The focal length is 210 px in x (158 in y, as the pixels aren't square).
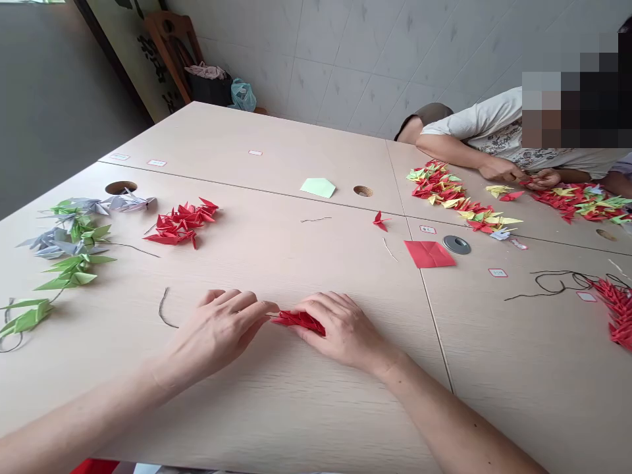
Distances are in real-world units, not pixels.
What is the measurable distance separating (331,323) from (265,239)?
8.55 inches

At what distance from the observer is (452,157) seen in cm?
77.4

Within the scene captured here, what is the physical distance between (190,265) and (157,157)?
1.308ft

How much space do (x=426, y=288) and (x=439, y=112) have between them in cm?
84.8

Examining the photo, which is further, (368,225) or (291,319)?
(368,225)

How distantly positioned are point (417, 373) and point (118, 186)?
2.076 ft

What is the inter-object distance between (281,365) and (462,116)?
40.47 inches

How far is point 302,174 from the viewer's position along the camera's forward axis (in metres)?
0.55

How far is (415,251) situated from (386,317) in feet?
0.64

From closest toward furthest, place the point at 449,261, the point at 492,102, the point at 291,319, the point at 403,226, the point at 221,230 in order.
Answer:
the point at 291,319, the point at 221,230, the point at 449,261, the point at 403,226, the point at 492,102

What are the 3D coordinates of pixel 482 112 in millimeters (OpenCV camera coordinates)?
(526, -527, 727)

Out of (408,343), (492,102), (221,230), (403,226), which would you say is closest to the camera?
(408,343)

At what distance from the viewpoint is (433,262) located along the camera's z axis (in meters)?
0.44

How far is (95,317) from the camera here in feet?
0.80

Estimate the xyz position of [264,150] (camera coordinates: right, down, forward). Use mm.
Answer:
(-149, -325, 576)

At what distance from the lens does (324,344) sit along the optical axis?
0.827 ft

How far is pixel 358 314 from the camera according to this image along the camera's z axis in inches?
10.85

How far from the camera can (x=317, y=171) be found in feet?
1.86

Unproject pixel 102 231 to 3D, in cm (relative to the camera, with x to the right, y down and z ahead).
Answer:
(-35.3, -1.2, 30.5)

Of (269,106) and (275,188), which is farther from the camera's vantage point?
(269,106)

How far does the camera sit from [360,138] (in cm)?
77.1

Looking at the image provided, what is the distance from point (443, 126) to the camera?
75.4 centimetres

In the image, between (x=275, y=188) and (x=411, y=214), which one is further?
(x=411, y=214)
